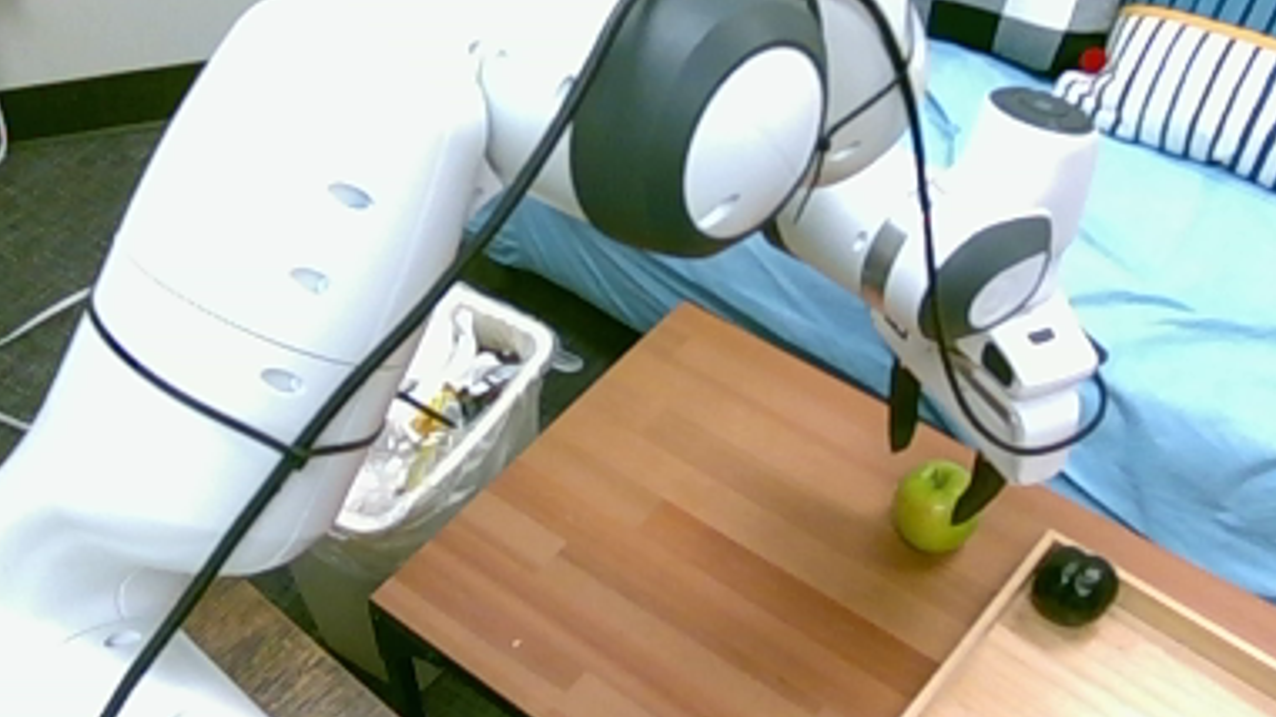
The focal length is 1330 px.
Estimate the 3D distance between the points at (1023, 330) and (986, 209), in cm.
13.0
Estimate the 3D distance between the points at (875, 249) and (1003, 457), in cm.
21.2
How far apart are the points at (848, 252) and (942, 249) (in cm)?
6.4
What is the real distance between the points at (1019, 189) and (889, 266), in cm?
9.2
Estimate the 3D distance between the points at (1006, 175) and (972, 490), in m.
0.280
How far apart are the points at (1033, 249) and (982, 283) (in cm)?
4.3
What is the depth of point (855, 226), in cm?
83.2
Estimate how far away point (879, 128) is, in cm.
62.0
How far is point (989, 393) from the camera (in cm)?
94.1
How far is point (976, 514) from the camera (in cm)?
102.6
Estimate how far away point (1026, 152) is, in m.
0.816
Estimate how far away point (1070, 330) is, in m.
0.906
